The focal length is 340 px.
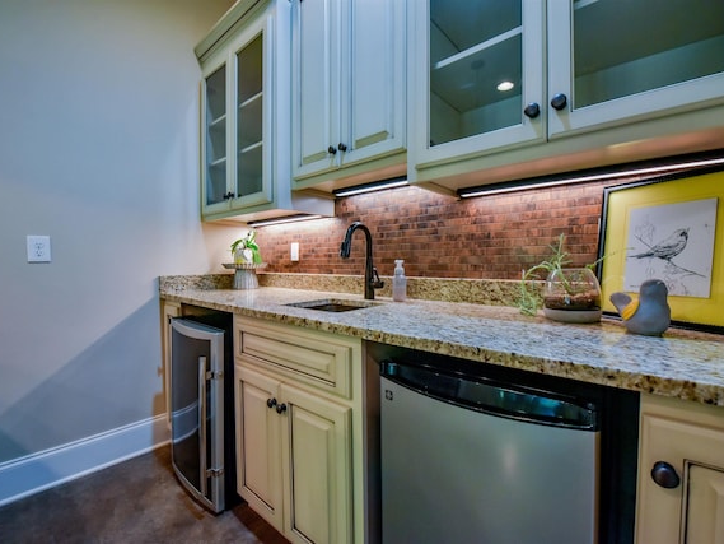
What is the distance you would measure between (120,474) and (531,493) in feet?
6.64

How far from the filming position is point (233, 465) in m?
1.49

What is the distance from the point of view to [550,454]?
25.4 inches

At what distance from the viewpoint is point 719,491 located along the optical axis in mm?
503

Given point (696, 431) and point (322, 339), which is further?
point (322, 339)

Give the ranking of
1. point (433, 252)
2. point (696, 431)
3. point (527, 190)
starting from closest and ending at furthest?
1. point (696, 431)
2. point (527, 190)
3. point (433, 252)

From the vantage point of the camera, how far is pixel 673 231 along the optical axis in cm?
88

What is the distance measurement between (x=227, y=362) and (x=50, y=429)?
111 centimetres

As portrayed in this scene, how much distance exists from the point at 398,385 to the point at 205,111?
2142 millimetres

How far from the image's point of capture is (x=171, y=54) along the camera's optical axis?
2.07 meters

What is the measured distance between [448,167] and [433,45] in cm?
44

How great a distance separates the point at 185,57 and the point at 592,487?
2762mm

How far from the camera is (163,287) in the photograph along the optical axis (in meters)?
2.07

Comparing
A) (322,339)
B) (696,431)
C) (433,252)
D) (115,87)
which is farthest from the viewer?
(115,87)

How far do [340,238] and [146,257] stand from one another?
1.16m

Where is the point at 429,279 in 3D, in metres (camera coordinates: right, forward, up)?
(0.30, 1.51, -0.03)

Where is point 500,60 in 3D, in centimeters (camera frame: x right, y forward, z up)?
(44, 105, 66)

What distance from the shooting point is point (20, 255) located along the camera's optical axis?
1.63 meters

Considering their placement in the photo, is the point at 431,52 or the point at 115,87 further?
the point at 115,87

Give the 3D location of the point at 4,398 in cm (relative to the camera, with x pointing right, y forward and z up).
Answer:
(-166, 160, -58)

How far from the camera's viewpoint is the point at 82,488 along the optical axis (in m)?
1.66

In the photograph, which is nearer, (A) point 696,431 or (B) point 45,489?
(A) point 696,431

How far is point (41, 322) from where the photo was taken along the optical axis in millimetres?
1689
